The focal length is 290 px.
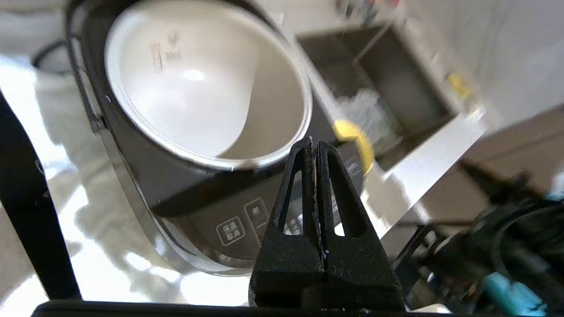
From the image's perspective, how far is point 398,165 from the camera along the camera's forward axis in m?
0.692

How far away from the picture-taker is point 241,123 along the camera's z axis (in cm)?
46.6

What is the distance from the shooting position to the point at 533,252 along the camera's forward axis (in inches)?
12.94

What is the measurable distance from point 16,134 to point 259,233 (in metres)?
0.358

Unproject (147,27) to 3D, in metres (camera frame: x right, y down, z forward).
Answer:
(-0.153, -0.152, 0.321)

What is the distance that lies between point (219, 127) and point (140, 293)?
0.827 ft

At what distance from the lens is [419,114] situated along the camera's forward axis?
1.010 m

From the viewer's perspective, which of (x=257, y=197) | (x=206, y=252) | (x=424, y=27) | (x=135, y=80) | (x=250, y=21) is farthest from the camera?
(x=424, y=27)

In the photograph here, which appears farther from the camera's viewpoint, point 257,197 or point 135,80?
point 135,80

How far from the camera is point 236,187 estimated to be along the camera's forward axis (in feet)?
0.926

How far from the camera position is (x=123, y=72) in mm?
293

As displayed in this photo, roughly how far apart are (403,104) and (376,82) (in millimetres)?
134

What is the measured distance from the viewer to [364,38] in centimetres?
96.7

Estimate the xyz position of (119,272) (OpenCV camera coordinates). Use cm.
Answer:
(-20.6, 13.8, 35.7)

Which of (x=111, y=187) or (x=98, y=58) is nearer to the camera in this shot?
(x=98, y=58)

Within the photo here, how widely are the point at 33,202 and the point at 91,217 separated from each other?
0.067 m

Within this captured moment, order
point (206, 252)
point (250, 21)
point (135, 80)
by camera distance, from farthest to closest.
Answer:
1. point (250, 21)
2. point (135, 80)
3. point (206, 252)

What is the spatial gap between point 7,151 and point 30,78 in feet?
0.329

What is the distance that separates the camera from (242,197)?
26.4 cm

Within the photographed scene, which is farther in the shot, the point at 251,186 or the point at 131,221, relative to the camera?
the point at 131,221

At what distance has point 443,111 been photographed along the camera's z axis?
0.944m

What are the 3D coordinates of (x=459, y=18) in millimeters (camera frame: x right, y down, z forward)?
(576, -473, 933)

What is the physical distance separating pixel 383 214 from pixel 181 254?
449 mm
